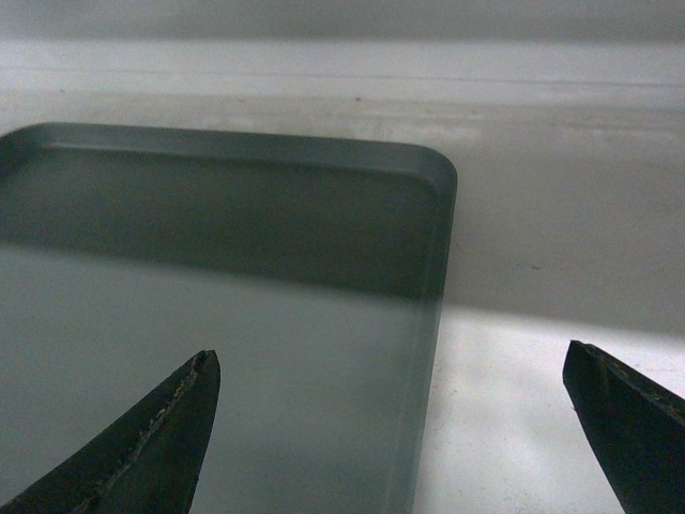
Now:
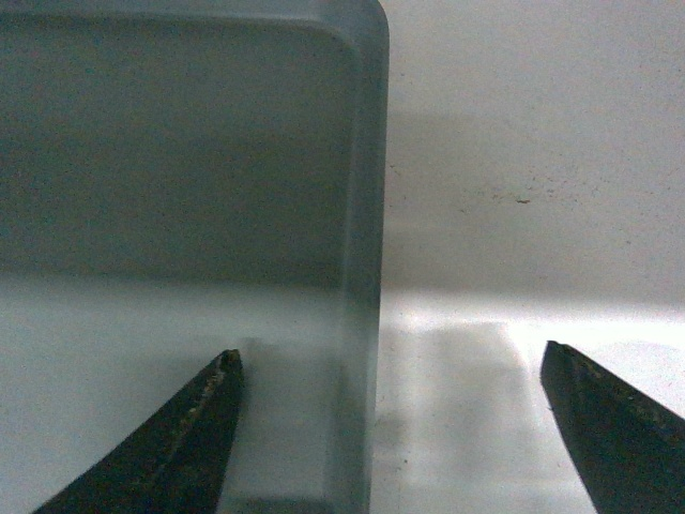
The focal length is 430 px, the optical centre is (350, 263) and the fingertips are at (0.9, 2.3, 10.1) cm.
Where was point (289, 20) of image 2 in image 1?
[399, 171]
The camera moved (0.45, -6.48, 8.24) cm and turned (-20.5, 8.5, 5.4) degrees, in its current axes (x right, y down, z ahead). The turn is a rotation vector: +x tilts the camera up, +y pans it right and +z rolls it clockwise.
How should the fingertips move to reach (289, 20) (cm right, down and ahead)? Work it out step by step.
In image 1: (399, 171)
Lens distortion: small
With the camera's turn undone = (399, 171) rotated by (20.5, -8.5, -5.4) degrees = (319, -13)
Disparity in y = -13 - 20 = -33 px
Pixels from centre = -13 - 263 = -276 px
Depth = (focal length * move down - pixels from centre * move ahead) / disparity = (430 * (-6.48) - (-276) * 8.24) / (-33) = (-2786.4 - (-2274.24)) / (-33) = -512.16 / (-33) = 15.5 cm
Right of the camera = (x - centre x) * depth / focal length = (289 - 350) * 15.5 / 430 = -2.2 cm
Down from the camera = (y - centre y) * depth / focal length = (20 - 263) * 15.5 / 430 = -8.8 cm
From the fingertips = (right, down, depth) - fingertips = (-2.2, -8.8, 15.5) - (0.9, 2.3, 10.1) = (-3.1, -11.1, 5.4) cm
Would the fingertips close on that exact spot? no
